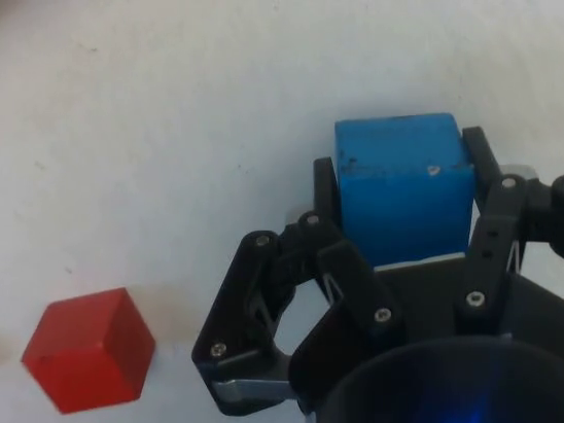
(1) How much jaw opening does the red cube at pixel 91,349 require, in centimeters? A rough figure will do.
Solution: about 8 centimeters
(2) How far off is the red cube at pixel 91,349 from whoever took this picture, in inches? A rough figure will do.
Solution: about 13 inches
